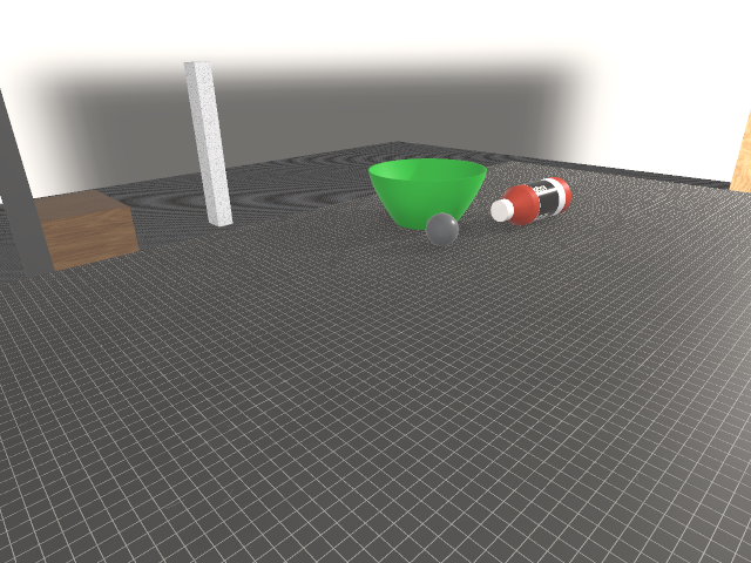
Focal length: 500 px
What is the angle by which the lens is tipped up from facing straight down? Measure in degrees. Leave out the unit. 67
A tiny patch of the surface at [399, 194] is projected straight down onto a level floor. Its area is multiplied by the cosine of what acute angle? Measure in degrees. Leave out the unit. 68
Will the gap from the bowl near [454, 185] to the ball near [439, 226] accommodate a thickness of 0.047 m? no
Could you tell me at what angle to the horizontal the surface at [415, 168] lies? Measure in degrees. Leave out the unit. 71
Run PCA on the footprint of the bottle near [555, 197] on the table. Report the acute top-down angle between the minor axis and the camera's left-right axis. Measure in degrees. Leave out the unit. 52
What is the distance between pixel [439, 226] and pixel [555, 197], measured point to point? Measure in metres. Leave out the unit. 0.213
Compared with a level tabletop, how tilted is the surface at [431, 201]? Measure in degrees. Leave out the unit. 65
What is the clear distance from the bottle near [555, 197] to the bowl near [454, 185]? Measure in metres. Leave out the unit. 0.028
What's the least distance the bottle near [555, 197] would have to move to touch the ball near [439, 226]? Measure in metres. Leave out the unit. 0.081
